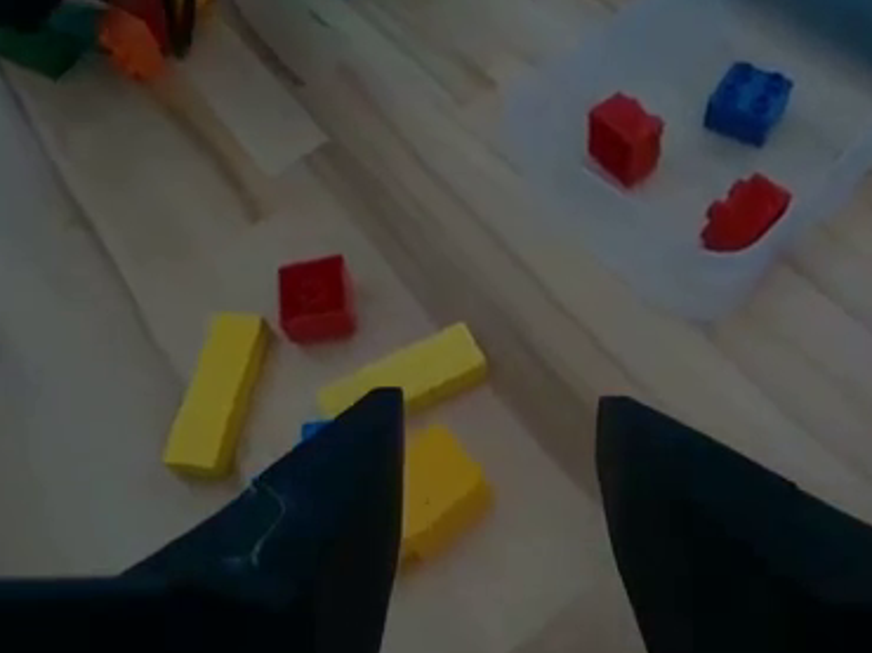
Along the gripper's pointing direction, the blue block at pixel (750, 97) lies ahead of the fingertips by 296 millimetres.
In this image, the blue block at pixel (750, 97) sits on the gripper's right.
